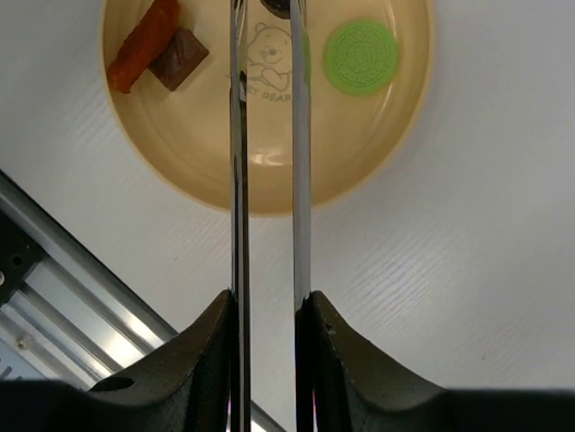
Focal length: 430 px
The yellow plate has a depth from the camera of 29 centimeters.
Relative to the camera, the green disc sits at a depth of 27 centimeters.
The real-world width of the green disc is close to 5 centimeters.
